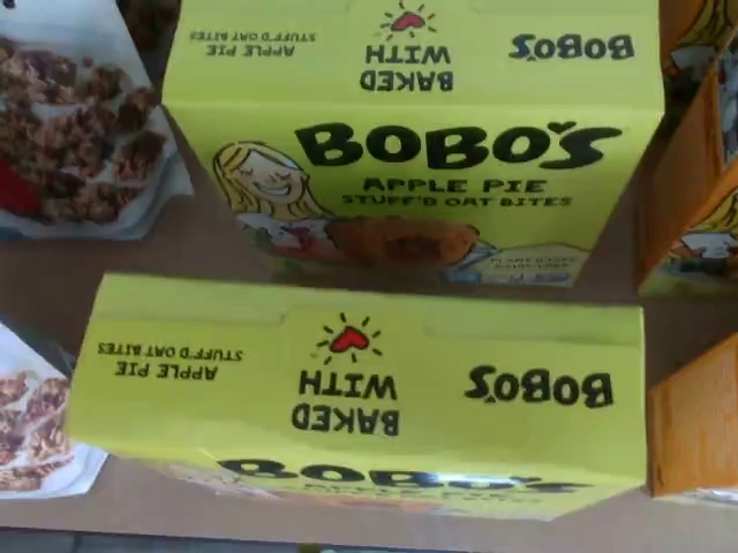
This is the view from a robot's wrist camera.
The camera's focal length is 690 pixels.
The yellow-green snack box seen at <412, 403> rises 6.0 inches from the shelf.
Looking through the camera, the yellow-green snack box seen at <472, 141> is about 9.1 inches away.
